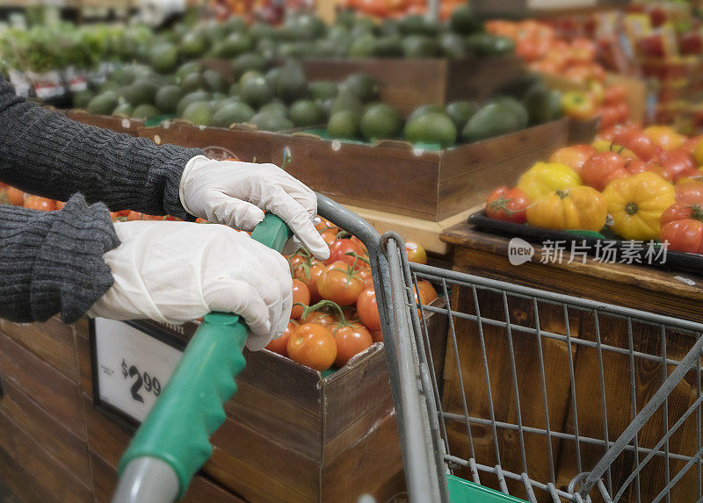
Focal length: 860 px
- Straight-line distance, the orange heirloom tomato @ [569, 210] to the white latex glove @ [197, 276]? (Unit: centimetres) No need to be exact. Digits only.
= 57
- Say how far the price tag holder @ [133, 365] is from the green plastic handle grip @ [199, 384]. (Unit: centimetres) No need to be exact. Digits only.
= 52
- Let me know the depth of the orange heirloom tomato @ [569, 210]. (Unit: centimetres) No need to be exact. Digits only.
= 113
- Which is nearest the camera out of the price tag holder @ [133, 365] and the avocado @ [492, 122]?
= price tag holder
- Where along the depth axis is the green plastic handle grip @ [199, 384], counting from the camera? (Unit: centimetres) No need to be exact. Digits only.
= 67
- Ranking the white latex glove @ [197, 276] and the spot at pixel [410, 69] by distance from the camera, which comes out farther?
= spot at pixel [410, 69]
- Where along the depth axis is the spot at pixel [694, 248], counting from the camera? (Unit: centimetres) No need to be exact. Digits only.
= 105
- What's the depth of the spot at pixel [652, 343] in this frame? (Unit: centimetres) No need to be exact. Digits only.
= 103
